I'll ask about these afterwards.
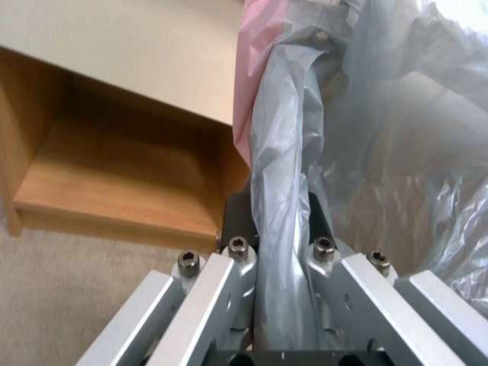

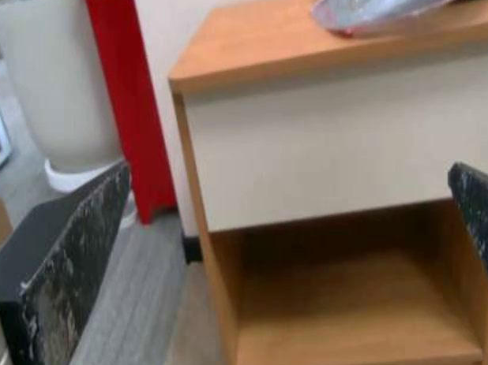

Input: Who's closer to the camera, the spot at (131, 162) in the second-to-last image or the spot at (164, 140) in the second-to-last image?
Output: spot at (131, 162) in the second-to-last image
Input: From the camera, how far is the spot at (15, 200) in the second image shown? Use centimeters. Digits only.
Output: 133.2
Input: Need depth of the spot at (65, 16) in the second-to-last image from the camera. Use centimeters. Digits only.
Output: 27.5
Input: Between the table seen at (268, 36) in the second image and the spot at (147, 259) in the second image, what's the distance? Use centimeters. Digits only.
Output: 63.7
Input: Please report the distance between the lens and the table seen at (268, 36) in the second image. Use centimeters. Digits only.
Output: 46.8
